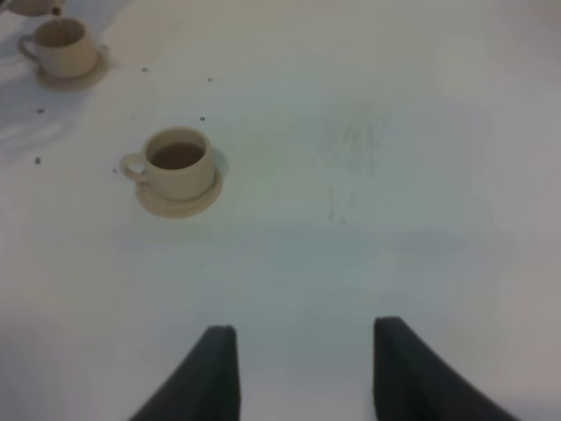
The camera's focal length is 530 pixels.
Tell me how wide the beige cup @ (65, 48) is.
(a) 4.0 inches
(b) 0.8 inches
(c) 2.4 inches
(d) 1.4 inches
c
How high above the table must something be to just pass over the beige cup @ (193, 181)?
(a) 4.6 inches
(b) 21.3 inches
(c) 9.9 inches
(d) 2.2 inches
d
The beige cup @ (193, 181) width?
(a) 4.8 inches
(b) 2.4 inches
b
